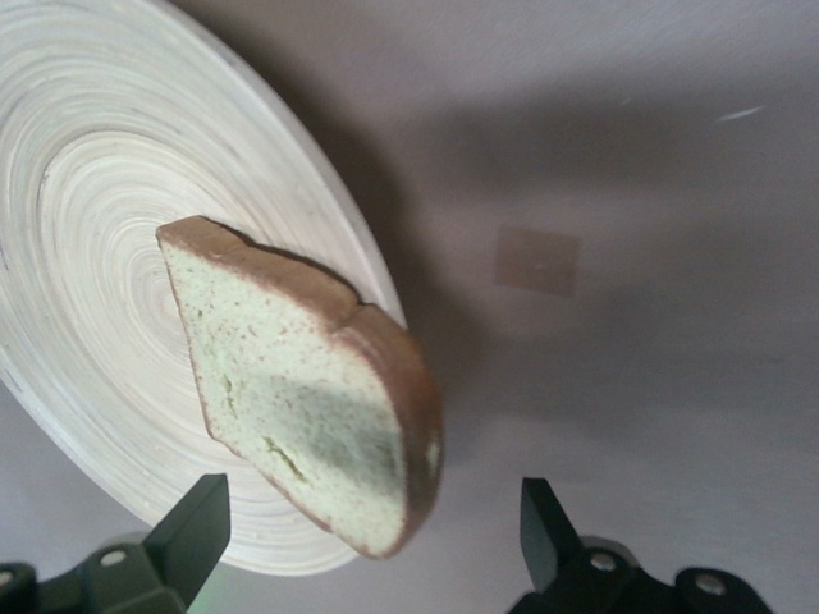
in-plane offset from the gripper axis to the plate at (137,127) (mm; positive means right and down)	-103, -130
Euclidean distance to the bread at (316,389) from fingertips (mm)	39
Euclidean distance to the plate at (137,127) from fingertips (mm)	175
